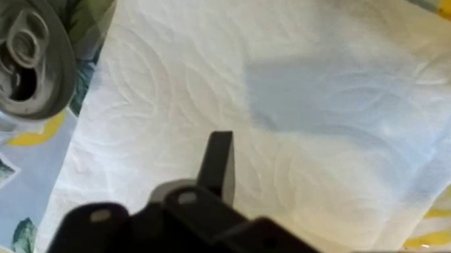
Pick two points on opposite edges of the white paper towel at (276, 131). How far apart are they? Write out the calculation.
Physical size ≈ 14.9 cm
Endpoints: (97, 70), (441, 188)
Size in the image = √((441 - 97)² + (188 - 70)²) = 364 px
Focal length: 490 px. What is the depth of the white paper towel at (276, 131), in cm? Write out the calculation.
Distance = focal length · physical size / size in the image = 490 · 14.9 / 364 = 20.1 cm
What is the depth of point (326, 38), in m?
0.186
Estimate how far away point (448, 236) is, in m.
0.206
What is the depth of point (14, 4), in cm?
17.2
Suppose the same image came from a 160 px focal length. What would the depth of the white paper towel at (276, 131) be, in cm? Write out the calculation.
Distance = focal length · physical size / size in the image = 160 · 14.9 / 364 = 6.5 cm
